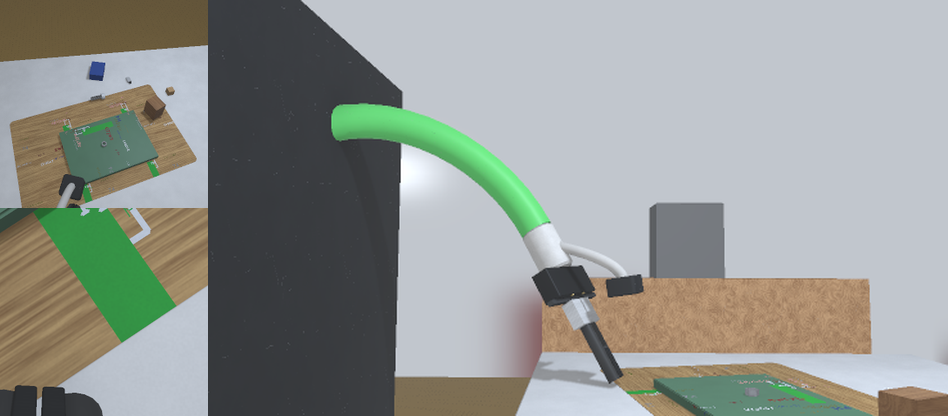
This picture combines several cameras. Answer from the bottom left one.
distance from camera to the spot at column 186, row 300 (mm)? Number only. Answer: 116
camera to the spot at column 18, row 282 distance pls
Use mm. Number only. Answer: 111
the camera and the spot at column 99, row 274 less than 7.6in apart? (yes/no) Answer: yes
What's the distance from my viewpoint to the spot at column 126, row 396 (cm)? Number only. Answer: 11.2
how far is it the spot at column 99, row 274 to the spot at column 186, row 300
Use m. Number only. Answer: 0.023
